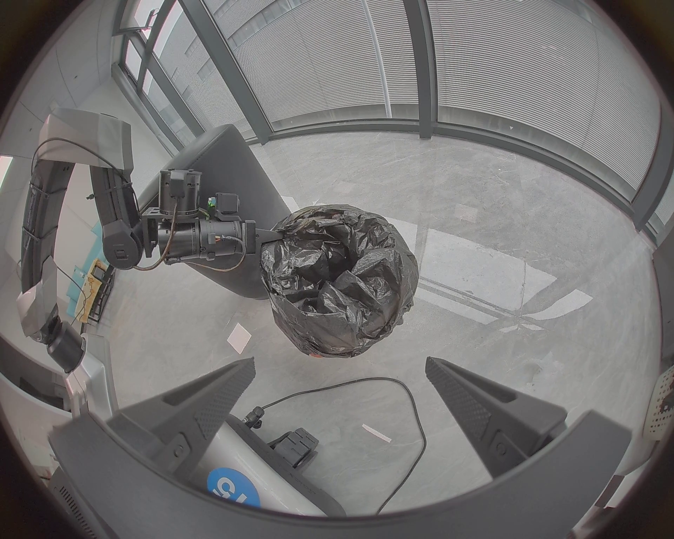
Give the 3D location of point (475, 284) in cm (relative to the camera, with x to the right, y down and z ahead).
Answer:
(36.5, 4.0, 40.6)

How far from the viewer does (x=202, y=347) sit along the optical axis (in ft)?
1.850

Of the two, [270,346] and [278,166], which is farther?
[278,166]

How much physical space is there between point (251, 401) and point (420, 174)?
99.7 cm

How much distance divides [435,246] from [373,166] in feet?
1.684

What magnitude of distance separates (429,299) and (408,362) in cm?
16.5

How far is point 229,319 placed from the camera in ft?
1.940

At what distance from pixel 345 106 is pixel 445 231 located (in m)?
1.130

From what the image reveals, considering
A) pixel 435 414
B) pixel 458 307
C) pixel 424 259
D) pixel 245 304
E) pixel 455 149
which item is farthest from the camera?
pixel 455 149

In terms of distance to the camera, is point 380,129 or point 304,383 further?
point 380,129

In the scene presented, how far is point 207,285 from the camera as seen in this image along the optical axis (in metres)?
0.723

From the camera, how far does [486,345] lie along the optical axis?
333mm

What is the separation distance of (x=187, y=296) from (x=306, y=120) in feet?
4.981

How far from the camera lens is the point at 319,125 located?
1.182 m

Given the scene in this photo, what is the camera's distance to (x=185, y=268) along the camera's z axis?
0.864m

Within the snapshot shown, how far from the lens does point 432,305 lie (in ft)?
1.387

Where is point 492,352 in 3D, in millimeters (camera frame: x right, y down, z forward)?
(362, 192, 320)

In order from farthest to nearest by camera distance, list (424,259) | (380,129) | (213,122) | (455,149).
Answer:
(213,122)
(380,129)
(455,149)
(424,259)

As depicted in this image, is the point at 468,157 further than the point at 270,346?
Yes

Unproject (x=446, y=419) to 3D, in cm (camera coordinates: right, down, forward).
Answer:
(23.8, 32.3, 28.7)

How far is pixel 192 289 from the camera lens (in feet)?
2.446

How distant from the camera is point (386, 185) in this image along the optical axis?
681mm

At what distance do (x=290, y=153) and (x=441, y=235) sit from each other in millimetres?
1167
